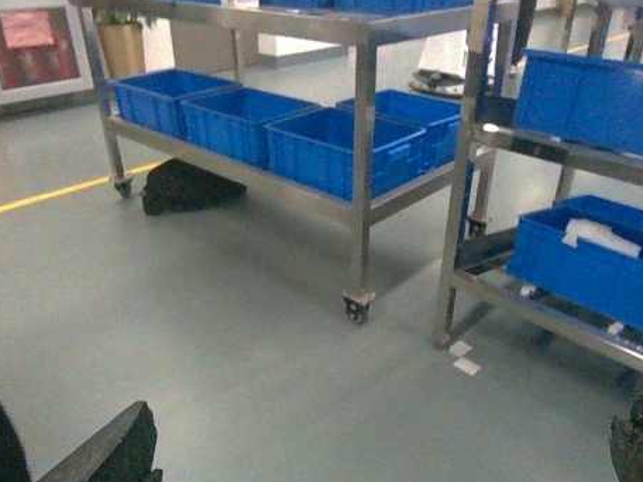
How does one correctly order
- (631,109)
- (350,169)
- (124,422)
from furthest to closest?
(350,169) → (631,109) → (124,422)

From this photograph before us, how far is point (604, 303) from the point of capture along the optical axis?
1372mm

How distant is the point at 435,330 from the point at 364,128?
24.91 inches

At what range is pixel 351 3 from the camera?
177.9 centimetres

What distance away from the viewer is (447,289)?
5.198 feet

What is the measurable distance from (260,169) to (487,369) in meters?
0.98

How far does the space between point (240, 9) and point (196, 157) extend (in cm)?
60.8

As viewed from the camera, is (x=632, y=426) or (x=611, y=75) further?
(x=611, y=75)

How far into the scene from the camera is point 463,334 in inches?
69.17

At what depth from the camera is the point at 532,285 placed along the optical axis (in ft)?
5.00

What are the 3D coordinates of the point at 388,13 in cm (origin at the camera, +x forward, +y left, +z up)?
(169.2, -19.6, 65.9)

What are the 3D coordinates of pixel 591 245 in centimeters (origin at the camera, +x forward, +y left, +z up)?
(136.8, -66.0, -1.3)

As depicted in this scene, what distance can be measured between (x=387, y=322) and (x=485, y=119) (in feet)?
2.38

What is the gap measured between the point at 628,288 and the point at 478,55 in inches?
25.56

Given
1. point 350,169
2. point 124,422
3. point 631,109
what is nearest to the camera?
point 124,422

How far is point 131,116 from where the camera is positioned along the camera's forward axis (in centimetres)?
245.5

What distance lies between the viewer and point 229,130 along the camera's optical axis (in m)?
2.01

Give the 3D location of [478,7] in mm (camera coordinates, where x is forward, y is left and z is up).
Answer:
(1256, -342, 505)

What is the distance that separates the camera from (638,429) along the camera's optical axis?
0.300ft

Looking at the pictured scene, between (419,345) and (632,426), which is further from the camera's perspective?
(419,345)

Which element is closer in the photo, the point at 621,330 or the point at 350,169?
the point at 621,330

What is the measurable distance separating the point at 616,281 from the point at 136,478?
1454mm

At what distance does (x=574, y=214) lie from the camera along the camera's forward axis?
1.69 meters
